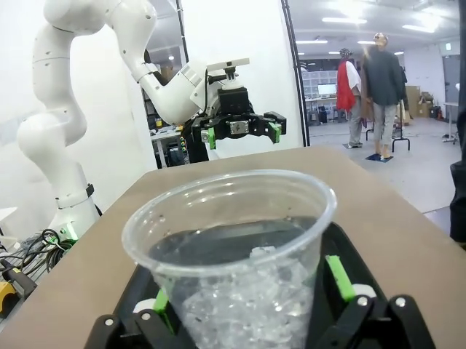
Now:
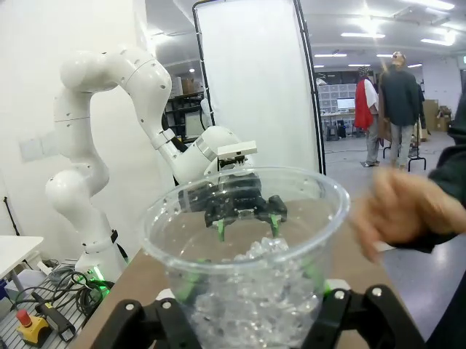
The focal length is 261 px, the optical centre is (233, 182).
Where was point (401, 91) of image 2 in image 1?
[384, 72]
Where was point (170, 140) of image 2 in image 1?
[153, 73]
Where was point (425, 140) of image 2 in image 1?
[408, 124]
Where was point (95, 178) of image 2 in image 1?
[72, 125]
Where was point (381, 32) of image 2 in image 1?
[363, 17]
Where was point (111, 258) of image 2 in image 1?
[85, 214]
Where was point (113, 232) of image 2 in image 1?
[89, 186]
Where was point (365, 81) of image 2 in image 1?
[347, 63]
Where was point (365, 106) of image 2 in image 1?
[347, 87]
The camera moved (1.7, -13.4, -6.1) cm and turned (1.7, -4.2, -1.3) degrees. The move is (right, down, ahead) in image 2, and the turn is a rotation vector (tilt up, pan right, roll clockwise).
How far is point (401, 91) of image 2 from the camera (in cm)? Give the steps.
Match in image 1: (384, 72)
Lens distortion: too large to triangulate
Depth by eye: about 272.9 cm
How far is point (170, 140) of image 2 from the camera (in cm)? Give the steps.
Match in image 1: (153, 73)
Lens distortion: too large to triangulate
Depth by eye: about 62.8 cm
